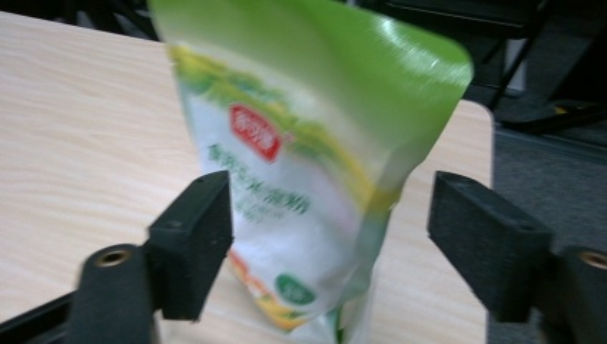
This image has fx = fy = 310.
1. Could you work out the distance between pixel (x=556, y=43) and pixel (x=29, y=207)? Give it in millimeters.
1861 millimeters
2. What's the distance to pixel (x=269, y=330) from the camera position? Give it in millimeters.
234 millimeters
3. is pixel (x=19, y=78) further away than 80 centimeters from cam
no
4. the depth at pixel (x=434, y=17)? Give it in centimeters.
86.6 centimeters
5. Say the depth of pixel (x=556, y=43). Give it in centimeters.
137.5 centimeters
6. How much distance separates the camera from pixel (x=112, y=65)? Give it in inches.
16.5 inches
